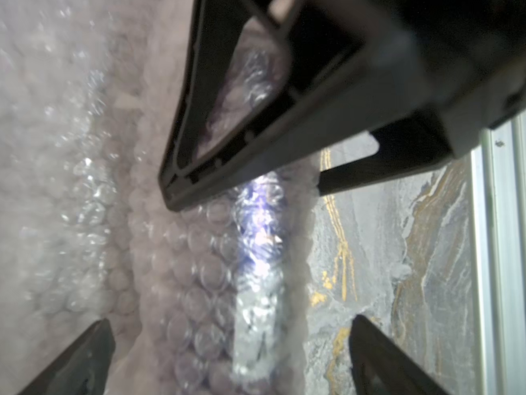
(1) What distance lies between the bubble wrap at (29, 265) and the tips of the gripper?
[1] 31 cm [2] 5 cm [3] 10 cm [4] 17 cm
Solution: 3
